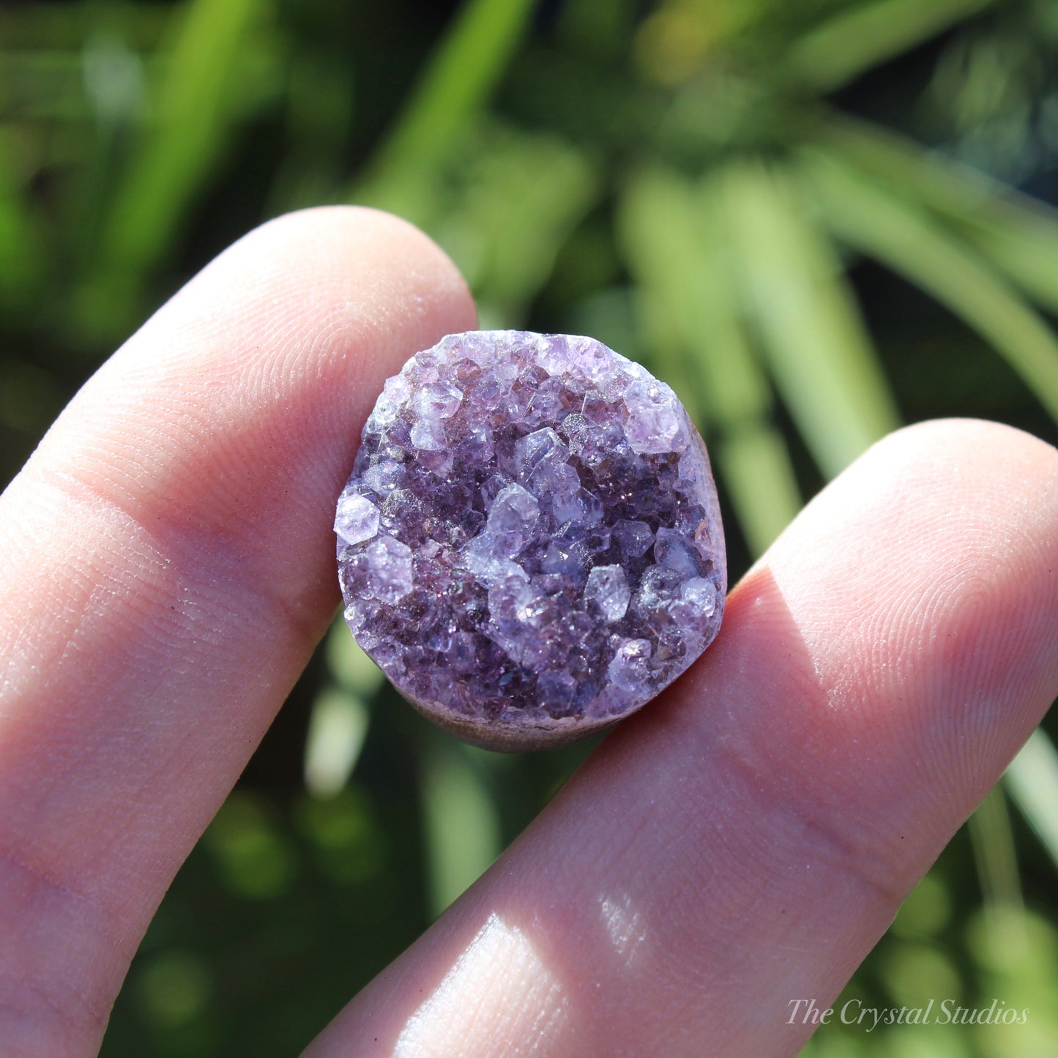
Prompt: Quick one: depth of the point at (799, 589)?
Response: I'd estimate 10.2cm.

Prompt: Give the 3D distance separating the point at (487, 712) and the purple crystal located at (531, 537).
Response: Roughly 1.1cm in a straight line.

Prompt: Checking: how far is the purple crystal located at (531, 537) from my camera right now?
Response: Approximately 9.8cm.

